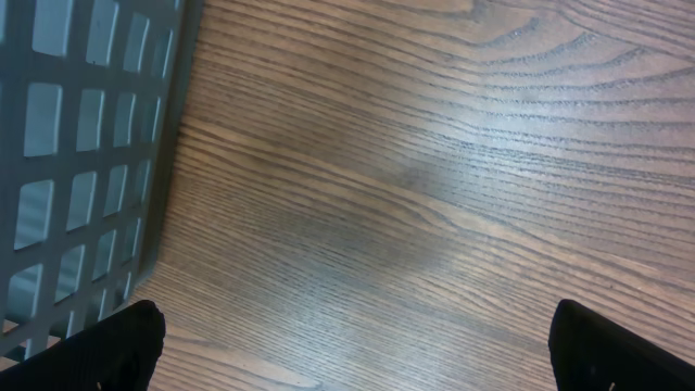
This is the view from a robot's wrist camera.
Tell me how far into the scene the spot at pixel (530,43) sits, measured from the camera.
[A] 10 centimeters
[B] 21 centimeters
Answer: [B]
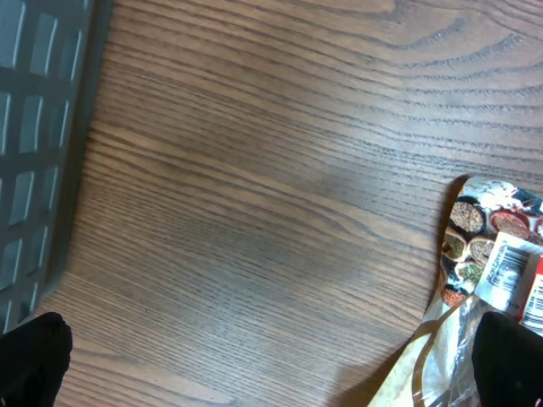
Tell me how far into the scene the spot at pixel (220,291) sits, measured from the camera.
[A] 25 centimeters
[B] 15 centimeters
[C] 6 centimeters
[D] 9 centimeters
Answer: [A]
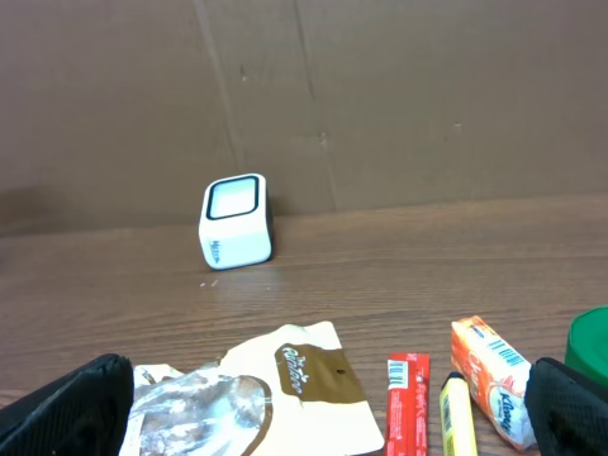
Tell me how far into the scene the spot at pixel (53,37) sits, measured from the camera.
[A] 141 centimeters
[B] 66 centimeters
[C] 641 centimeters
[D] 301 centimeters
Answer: [B]
